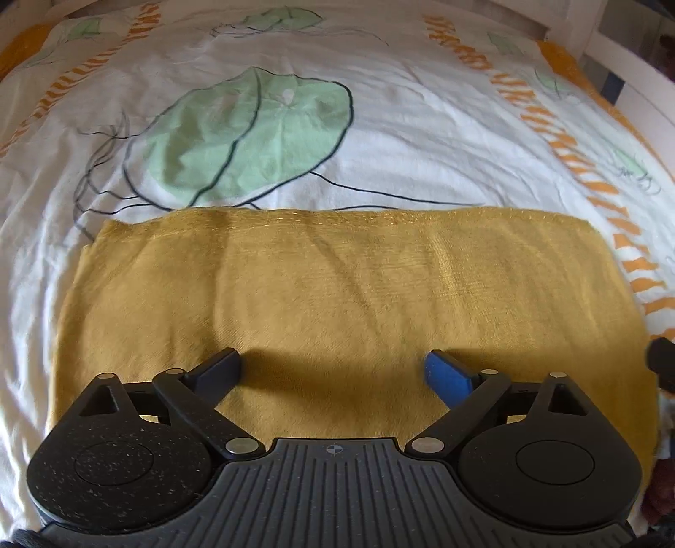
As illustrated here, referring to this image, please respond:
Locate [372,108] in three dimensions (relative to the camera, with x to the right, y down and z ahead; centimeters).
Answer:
(3.9, -17.5, 28.2)

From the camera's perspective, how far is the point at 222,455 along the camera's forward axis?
0.058 metres

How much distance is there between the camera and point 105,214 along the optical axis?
19.9 centimetres

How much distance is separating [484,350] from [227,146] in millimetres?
252

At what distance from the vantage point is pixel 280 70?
0.347 m

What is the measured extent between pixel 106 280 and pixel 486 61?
0.749 metres

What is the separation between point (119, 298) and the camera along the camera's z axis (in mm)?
149

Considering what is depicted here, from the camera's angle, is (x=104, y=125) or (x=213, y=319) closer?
(x=213, y=319)

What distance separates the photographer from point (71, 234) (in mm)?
179

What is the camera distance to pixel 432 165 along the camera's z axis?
0.774 feet

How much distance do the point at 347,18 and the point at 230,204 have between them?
0.657 metres

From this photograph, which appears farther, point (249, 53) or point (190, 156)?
point (249, 53)

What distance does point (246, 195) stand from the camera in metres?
0.216

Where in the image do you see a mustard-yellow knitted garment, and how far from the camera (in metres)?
(338, 295), 0.160 metres

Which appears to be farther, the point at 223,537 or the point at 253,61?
the point at 253,61

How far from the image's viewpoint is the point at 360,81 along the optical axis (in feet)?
1.056

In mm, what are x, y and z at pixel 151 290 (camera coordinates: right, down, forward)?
(-101, 5, 153)

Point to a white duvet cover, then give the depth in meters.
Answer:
(380, 127), 0.263 meters

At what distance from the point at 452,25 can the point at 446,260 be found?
909mm
